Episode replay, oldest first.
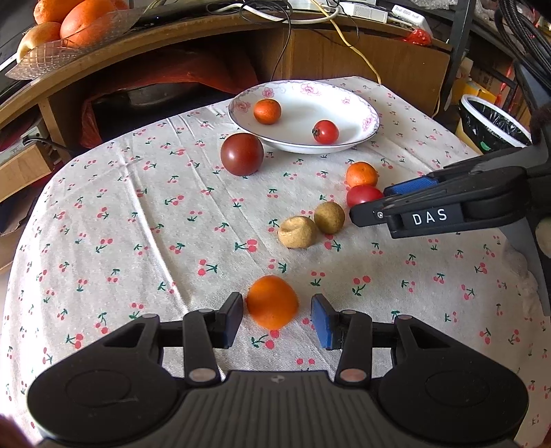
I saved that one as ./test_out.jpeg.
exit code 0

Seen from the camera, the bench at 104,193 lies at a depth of 9.1 in.
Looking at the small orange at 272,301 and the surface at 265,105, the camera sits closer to the small orange at 272,301.
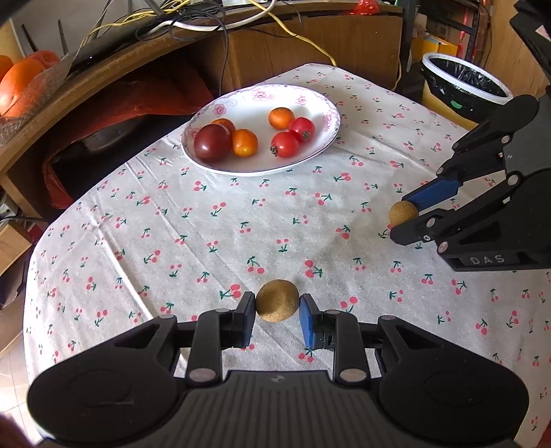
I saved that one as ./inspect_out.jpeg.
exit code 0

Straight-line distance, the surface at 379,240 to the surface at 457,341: 4.5 in.
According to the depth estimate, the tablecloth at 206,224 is 9.4 in from the camera.
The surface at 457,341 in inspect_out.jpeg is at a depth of 6.1 in.
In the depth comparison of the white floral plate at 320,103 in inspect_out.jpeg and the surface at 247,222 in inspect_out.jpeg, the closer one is the surface at 247,222 in inspect_out.jpeg.
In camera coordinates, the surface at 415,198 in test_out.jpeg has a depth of 5.1 in.
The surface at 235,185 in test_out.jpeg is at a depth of 9.5 in.
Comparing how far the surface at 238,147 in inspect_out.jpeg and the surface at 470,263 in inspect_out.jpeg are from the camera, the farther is the surface at 238,147 in inspect_out.jpeg.
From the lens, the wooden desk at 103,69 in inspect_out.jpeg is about 8.4 in away.
